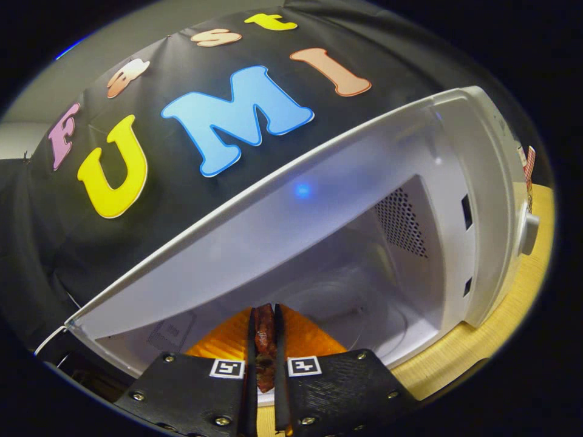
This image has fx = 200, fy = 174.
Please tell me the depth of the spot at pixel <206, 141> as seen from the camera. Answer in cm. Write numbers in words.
forty-two centimetres

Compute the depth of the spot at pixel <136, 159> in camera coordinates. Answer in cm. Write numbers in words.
forty centimetres

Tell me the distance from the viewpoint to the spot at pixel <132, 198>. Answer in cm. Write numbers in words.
forty-one centimetres

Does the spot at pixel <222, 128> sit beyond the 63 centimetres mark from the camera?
no

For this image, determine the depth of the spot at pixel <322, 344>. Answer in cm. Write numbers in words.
eight centimetres

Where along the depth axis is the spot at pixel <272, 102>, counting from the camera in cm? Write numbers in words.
forty-three centimetres

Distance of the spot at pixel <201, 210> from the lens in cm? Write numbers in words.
forty-four centimetres

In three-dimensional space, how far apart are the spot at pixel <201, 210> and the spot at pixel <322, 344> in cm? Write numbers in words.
forty-three centimetres

